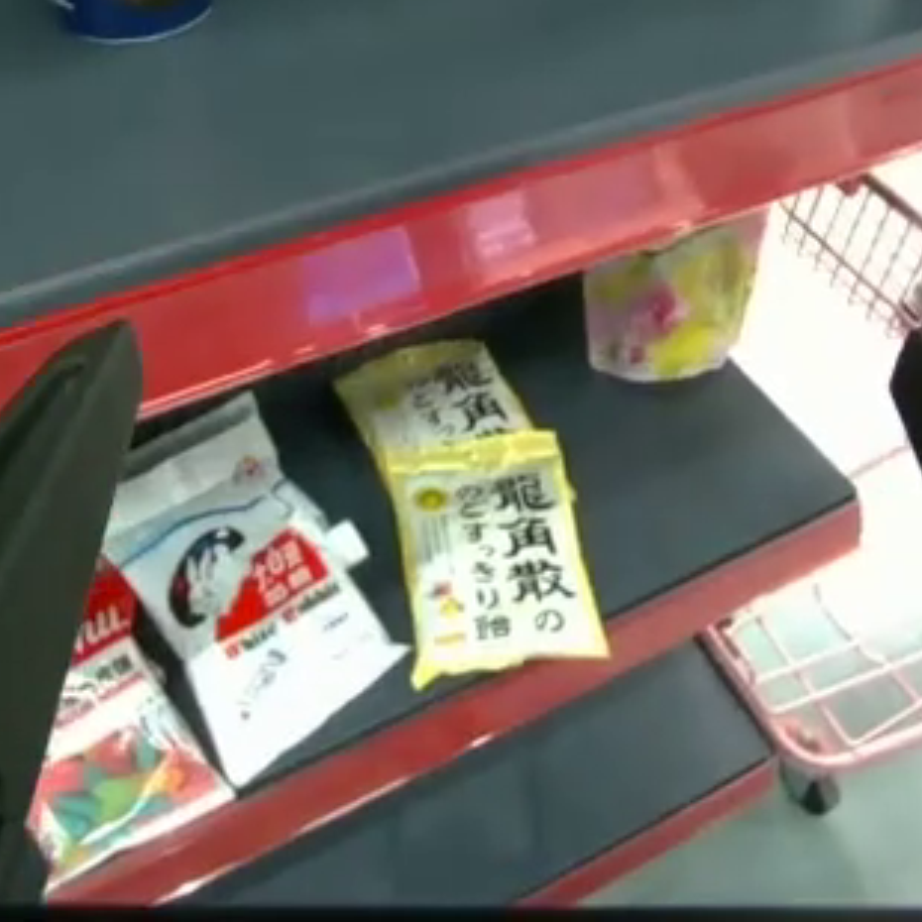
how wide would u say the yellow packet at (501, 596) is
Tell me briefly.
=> The yellow packet at (501, 596) measures 12.6 centimeters across.
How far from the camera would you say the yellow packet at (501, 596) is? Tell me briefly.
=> From the lens, the yellow packet at (501, 596) is about 67.1 centimeters away.
